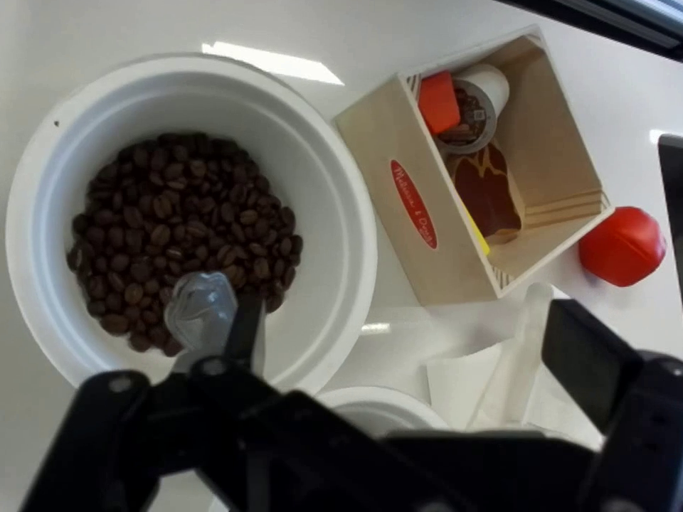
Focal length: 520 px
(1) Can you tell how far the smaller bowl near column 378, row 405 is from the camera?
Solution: Around 0.246 meters
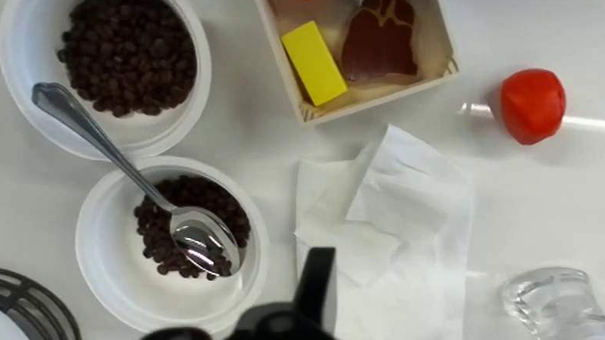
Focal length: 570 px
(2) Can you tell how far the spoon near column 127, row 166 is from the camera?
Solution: Around 0.458 meters
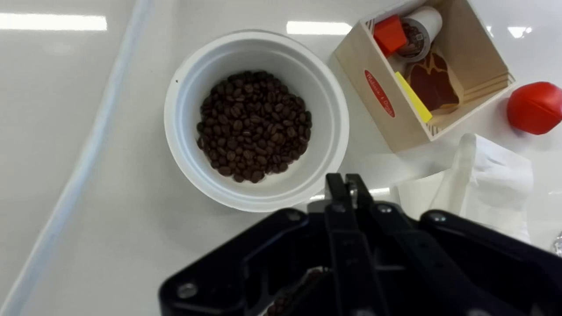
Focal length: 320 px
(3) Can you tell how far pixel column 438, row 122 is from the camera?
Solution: Around 0.345 meters
